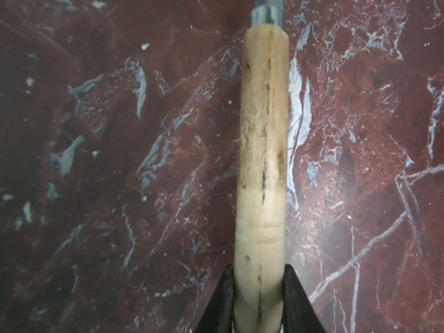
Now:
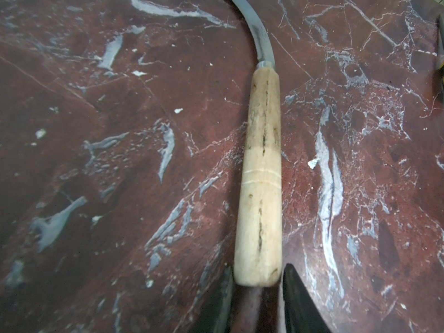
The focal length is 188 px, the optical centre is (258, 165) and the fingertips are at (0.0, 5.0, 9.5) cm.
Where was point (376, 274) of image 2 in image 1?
[330, 194]
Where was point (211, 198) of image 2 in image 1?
[185, 133]
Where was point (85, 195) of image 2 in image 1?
[81, 135]
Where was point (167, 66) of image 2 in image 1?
out of view
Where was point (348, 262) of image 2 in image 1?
[305, 184]
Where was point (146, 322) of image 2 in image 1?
[146, 222]
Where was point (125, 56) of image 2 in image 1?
out of view
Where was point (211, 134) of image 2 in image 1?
[180, 70]
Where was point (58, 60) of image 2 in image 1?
out of view
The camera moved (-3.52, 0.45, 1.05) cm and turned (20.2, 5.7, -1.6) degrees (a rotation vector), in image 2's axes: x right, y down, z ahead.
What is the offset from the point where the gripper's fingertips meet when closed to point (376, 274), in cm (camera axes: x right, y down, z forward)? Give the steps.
Same point in image 1: (330, 194)
Lens distortion: small
Without the rotation = (330, 194) rotated by (-20.2, -5.7, 1.6) degrees = (315, 269)
Disparity in x = 315 - 376 = -61 px
Pixels from centre = 315 - 258 = 57 px
Depth = (focal length · move right - pixels from centre · move ahead) / disparity = (188 · (-3.52) - 57 · 1.05) / (-61) = (-661.76 - 59.85) / (-61) = -721.61 / (-61) = 11.8 cm
Right of the camera ≈ 7.5 cm
Down from the camera ≈ 6.4 cm
Offset = (right, down, depth) - fingertips = (7.5, 6.4, 11.8) - (0.0, 5.0, 9.5) = (7.5, 1.4, 2.3) cm
Would closing now pinch that exact spot? no
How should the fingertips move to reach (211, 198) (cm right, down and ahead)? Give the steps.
Same point in image 1: (185, 133)
Lens distortion: small
Without the rotation = (185, 133) rotated by (-20.2, -5.7, 1.6) degrees = (162, 198)
Disparity in x = 162 - 211 = -49 px
Pixels from centre = 162 - 258 = -96 px
Depth = (focal length · move right - pixels from centre · move ahead) / disparity = (188 · (-3.52) - (-96) · 1.05) / (-49) = (-661.76 - (-100.8)) / (-49) = -560.96 / (-49) = 11.4 cm
Right of the camera = (x - centre x) · depth / focal length = (211 - 258) · 11.4 / 188 = -2.9 cm
Down from the camera = (y - centre y) · depth / focal length = (198 - 165) · 11.4 / 188 = 2.0 cm
Offset = (right, down, depth) - fingertips = (-2.9, 2.0, 11.4) - (0.0, 5.0, 9.5) = (-2.9, -3.0, 1.9) cm
Would closing now pinch that exact spot? no
